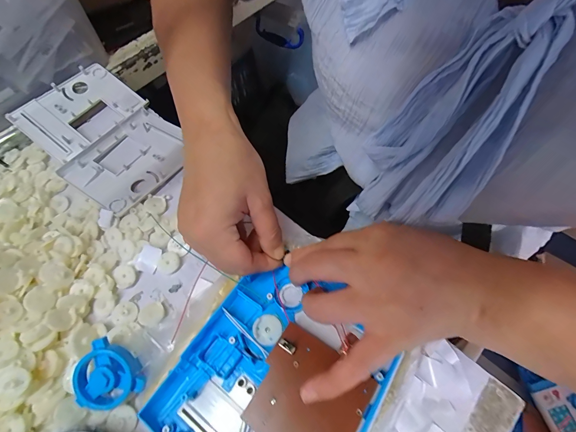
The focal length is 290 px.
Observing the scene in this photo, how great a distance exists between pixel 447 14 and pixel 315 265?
0.163 m

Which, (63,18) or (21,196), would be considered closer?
(21,196)

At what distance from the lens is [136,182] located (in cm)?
35.0

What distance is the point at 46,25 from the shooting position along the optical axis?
1.252 feet

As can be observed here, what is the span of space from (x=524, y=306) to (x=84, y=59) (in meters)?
0.576

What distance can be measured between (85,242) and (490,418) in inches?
15.98

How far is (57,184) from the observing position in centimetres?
36.1

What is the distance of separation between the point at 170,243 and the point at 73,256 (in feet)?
0.326

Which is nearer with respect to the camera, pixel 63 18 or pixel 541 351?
pixel 541 351

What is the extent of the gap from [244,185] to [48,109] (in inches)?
14.76

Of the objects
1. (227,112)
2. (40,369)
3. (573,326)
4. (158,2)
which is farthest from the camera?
(158,2)

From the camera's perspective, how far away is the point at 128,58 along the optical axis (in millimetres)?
460

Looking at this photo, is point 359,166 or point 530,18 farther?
point 359,166

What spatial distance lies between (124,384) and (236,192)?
18.6 cm

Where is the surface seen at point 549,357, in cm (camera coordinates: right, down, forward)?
(14.9, 8.1, 17.1)

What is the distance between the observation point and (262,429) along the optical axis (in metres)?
0.195

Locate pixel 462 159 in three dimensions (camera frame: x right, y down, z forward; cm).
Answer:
(10.1, -3.2, 17.2)

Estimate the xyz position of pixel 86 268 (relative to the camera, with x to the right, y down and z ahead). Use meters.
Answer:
(-0.210, 0.055, 0.295)

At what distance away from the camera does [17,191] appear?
349 millimetres

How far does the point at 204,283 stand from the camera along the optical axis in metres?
0.284

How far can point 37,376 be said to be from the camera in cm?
24.1

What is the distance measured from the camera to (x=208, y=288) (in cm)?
28.4

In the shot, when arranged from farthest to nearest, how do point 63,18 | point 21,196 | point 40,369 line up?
point 63,18 > point 21,196 > point 40,369
